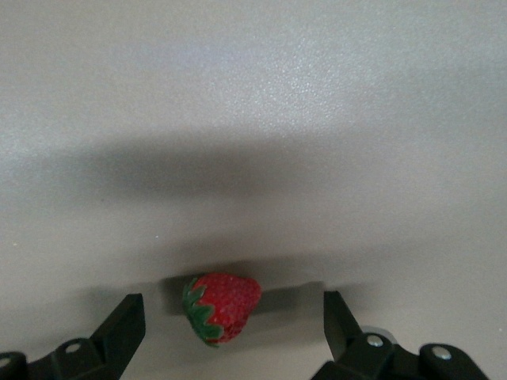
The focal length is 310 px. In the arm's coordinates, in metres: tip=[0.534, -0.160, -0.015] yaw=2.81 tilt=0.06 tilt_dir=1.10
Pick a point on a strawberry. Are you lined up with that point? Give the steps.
Strawberry: pixel (221, 306)
Where the gripper would land: (235, 302)
Gap right in the picture ≈ -0.003 m
Gap up in the picture ≈ 0.015 m
Picture right, in the arm's axes = (cos(yaw), sin(yaw)) = (cos(2.81), sin(2.81)) = (-0.946, 0.326)
Picture up, in the arm's axes = (-sin(yaw), cos(yaw)) = (-0.326, -0.946)
Move = gap right × picture right + gap up × picture up = -0.003 × (-0.946, 0.326) + 0.015 × (-0.326, -0.946) = (-0.002, -0.015) m
New position = tip + move = (0.534, -0.160) + (-0.002, -0.015) = (0.532, -0.175) m
Distance to move = √((-0.002)² + (-0.015)²) = 0.015 m
Lined up (within 0.02 m)? 0.015 < 0.02, so yes
